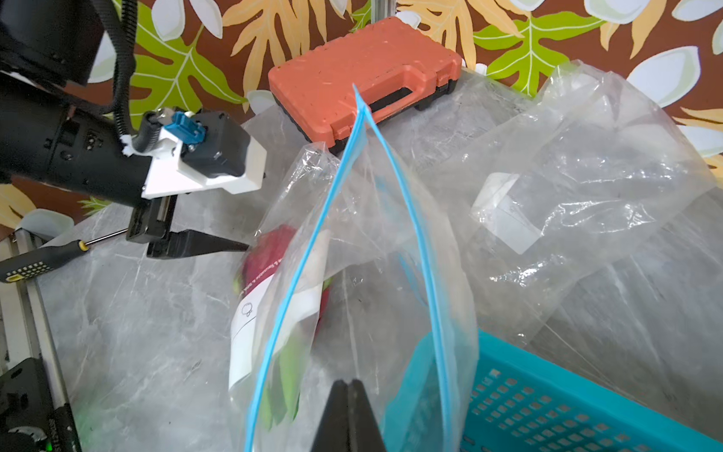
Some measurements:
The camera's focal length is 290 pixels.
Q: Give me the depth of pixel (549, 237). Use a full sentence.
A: Pixel (549, 237) appears at a camera distance of 357 mm.
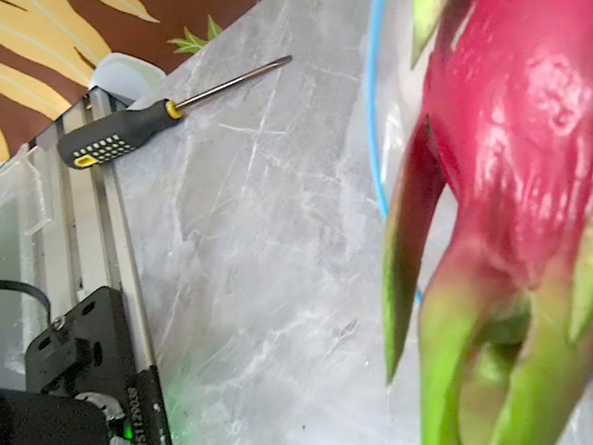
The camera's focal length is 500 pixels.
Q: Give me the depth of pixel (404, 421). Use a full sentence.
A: Pixel (404, 421) appears at a camera distance of 238 mm.
